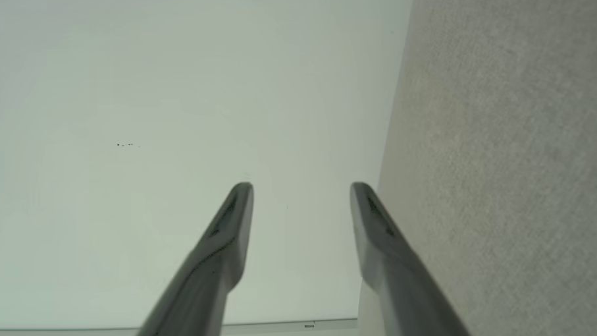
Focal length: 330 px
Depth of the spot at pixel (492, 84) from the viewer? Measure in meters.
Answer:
around 0.199m
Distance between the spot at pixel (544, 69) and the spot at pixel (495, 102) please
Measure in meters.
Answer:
around 0.040m
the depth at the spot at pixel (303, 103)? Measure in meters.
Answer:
around 0.646m
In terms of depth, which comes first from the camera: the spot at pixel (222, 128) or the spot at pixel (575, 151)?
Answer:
the spot at pixel (575, 151)
